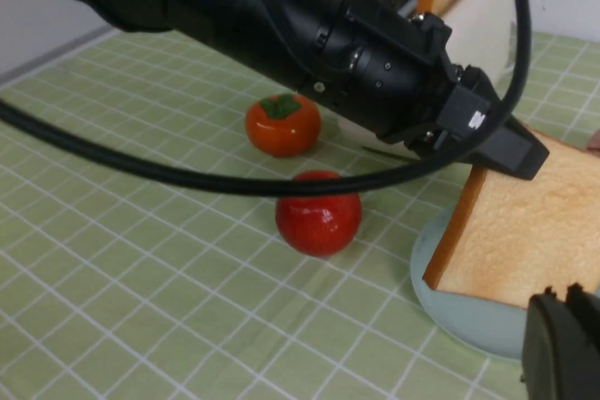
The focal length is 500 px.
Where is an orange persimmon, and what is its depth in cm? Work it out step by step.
Pixel: (282, 125)
Edges: (245, 132), (321, 120)
Apparent size = sqrt((321 - 245)^2 + (132 - 120)^2) = 77 px
Actual size: about 8.9 cm
Distance from the camera = focal length * actual size / apparent size = 500 * 8.9 / 77 = 57.8 cm
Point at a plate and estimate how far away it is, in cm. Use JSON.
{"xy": [485, 328], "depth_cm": 40.5}
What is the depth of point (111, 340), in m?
0.44
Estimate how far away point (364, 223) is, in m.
0.51
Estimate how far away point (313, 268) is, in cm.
47.5
